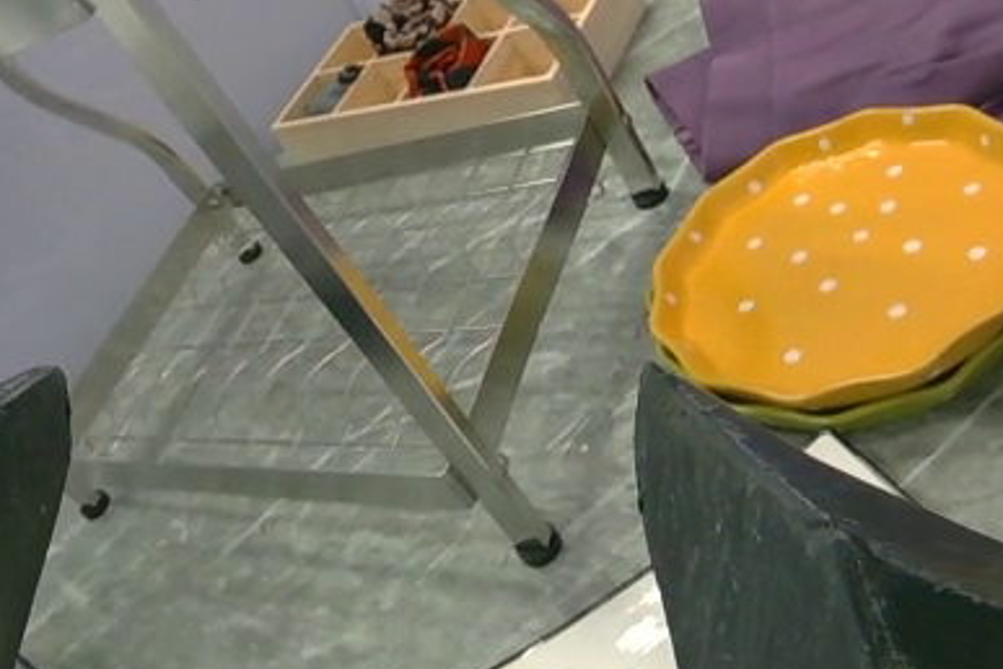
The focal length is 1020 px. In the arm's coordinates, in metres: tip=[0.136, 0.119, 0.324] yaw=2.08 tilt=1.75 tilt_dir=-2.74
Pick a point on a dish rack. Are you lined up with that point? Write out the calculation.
Dish rack: at (234, 141)
Where the gripper would land if it went straight down: below the image
Error right in the image ~ -0.090 m
Error up in the image ~ 0.213 m
Image right, in the arm's axes = (cos(yaw), sin(yaw)) = (cos(2.08), sin(2.08)) = (-0.487, 0.873)
Image up, in the arm's axes = (-sin(yaw), cos(yaw)) = (-0.873, -0.487)
Move = error right * image right + error up * image up = -0.090 * (-0.487, 0.873) + 0.213 * (-0.873, -0.487) = (-0.142, -0.182) m
Target = tip + move = (0.136, 0.119) + (-0.142, -0.182) = (-0.006, -0.063) m
Length of the move = sqrt((-0.142)**2 + (-0.182)**2) = 0.231 m
Lined up (within 0.02 m)? 0.231 >= 0.02, so no
